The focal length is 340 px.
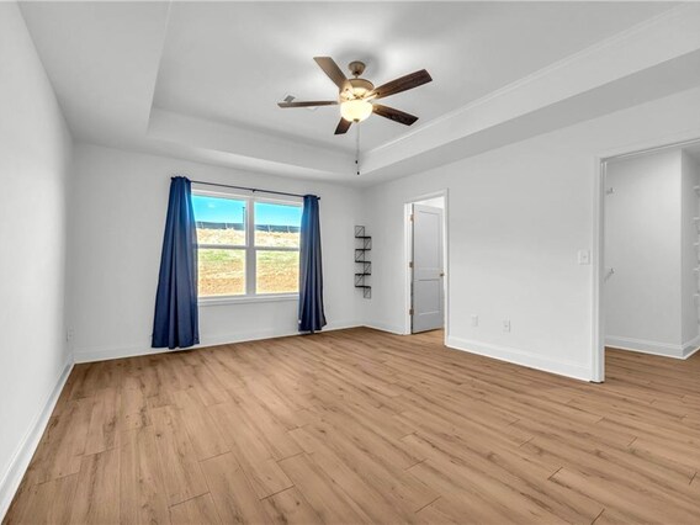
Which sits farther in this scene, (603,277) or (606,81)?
(603,277)

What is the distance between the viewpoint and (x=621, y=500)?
4.93 feet

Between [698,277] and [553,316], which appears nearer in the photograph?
[553,316]

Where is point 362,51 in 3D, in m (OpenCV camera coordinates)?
(0.10, -1.58, 2.51)

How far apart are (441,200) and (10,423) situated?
570cm

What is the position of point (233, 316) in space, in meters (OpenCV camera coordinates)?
(-1.60, 0.73, 4.63)

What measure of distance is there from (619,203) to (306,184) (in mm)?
4330

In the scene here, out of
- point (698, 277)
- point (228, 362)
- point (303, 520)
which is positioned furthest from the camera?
point (698, 277)

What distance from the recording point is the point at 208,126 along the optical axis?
377 centimetres

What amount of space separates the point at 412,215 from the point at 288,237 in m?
1.94

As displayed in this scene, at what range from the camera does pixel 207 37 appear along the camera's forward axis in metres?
2.37

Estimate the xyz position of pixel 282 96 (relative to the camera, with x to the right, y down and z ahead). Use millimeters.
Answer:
(-640, -1581, 3207)

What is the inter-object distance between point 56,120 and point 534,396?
4401mm

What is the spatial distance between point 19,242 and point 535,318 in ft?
13.4

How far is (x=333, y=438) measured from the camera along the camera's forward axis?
2066 millimetres

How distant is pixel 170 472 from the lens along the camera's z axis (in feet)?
5.65

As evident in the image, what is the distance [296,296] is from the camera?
5.16 meters

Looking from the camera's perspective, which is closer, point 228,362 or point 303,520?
point 303,520

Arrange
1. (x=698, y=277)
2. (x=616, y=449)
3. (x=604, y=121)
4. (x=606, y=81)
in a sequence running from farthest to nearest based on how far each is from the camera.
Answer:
(x=698, y=277), (x=604, y=121), (x=606, y=81), (x=616, y=449)

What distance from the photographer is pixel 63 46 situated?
2051 mm

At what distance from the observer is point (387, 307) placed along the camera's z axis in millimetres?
5480

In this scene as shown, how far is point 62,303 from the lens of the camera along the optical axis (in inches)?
124

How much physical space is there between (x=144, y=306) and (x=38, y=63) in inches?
104
